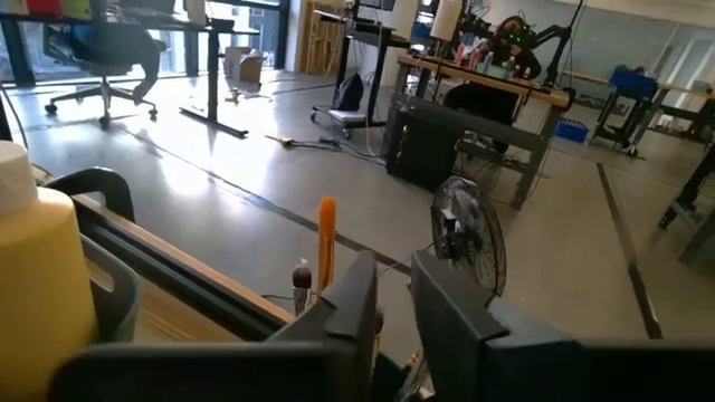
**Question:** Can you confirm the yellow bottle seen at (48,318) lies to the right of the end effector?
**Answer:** No.

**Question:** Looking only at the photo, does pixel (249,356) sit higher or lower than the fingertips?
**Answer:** Pixel (249,356) is lower in the photo.

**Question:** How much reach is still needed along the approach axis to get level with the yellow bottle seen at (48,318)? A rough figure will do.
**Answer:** 4 centimeters or so.

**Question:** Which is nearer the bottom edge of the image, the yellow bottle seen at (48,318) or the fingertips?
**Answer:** The yellow bottle seen at (48,318) is nearer the bottom of the image than the fingertips.

